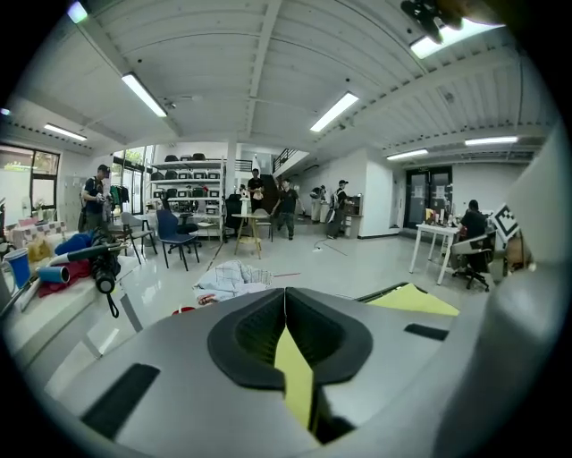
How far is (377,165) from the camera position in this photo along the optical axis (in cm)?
343.5

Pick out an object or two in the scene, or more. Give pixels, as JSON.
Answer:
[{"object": "yellow strip", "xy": [295, 377]}]

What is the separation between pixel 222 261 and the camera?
1920mm

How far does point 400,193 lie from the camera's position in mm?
3985

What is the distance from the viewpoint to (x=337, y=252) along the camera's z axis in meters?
2.533

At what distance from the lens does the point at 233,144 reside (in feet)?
10.153

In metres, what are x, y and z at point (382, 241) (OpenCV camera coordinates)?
(2.841, 0.519, 3.321)

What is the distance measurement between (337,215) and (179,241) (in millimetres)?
3550

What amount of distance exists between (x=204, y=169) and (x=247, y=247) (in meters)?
2.257

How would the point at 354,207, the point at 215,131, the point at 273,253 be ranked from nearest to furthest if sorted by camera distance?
the point at 273,253 → the point at 215,131 → the point at 354,207

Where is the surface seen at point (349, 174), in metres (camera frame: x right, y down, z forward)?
(2.116, -1.590, 3.965)

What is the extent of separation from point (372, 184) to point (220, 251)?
14.079 ft

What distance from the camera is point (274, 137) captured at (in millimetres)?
3346

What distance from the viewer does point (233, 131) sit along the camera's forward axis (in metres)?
3.003

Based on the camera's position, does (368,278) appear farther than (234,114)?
No

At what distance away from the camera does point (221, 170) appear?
2.678 m

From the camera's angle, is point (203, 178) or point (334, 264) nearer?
point (334, 264)

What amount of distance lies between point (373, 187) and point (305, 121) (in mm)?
2657
